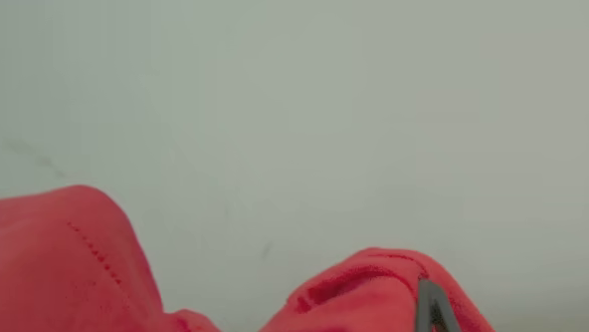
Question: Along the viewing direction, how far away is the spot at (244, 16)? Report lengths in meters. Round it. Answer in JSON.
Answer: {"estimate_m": 0.38}

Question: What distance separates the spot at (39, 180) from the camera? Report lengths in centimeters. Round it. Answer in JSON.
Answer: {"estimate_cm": 41}

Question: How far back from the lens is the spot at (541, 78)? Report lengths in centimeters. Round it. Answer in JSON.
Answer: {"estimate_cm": 40}

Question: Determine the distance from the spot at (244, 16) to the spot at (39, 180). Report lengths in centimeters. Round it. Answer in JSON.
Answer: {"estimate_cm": 19}

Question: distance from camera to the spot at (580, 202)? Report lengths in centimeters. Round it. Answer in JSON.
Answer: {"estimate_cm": 43}

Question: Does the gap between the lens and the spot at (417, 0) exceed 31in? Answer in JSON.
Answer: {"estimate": false}

